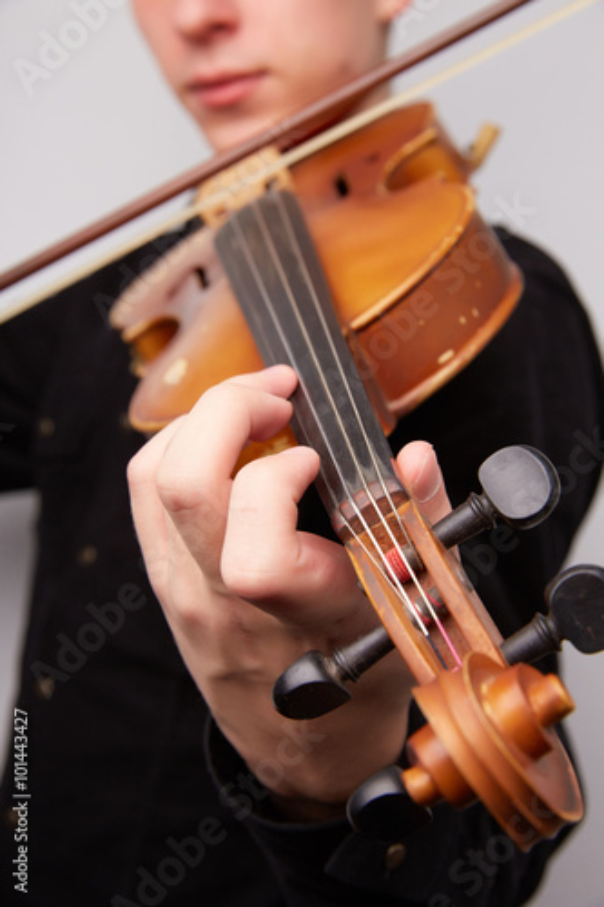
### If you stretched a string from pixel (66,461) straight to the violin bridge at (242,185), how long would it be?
About 18 cm.

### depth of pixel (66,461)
About 68 cm.

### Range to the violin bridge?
About 58 cm.

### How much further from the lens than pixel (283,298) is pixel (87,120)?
About 30 cm.

